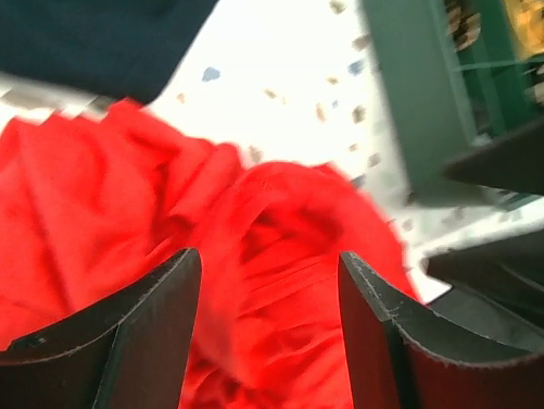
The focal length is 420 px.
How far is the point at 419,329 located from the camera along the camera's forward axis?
80mm

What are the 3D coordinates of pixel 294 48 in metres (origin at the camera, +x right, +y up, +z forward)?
(0.019, 0.127, 0.340)

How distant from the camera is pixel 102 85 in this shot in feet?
0.81

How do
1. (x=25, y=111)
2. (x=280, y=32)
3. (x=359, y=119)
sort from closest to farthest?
(x=25, y=111), (x=280, y=32), (x=359, y=119)

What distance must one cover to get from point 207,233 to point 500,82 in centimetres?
33.2

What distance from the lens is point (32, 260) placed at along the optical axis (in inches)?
7.80

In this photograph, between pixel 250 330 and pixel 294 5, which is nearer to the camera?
pixel 250 330

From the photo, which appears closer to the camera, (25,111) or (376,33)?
(25,111)

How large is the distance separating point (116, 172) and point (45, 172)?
0.04 m

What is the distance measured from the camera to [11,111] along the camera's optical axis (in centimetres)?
24.4

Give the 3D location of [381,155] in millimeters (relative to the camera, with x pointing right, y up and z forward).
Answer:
(98, 44, 371)

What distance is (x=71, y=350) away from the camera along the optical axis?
0.223 feet

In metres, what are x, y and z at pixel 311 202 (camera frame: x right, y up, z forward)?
(0.023, 0.001, 0.244)

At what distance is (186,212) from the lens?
230mm

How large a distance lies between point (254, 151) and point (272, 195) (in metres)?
0.08

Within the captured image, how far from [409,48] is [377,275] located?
27.6 cm

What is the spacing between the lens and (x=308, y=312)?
0.23m

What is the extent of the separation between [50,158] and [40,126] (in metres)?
0.02

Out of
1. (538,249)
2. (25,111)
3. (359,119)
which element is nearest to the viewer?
(538,249)

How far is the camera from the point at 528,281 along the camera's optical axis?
17.9 centimetres

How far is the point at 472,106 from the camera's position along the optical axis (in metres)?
0.33

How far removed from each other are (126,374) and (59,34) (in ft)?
0.71

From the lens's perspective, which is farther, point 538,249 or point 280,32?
point 280,32
